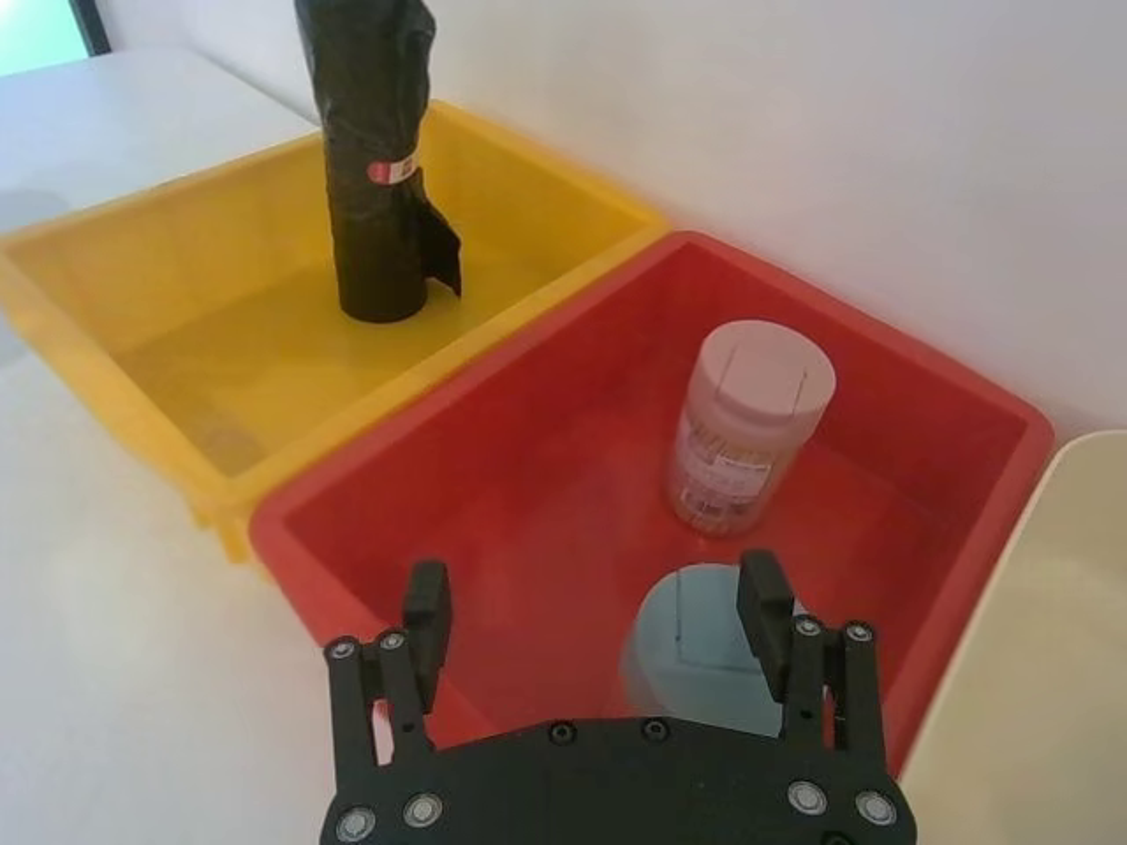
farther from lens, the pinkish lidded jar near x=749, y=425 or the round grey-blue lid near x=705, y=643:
pinkish lidded jar
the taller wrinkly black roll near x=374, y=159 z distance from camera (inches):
11.6
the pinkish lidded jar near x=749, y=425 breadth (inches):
1.8
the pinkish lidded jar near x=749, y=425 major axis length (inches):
3.5
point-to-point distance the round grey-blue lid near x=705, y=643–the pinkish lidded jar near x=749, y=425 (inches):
3.6
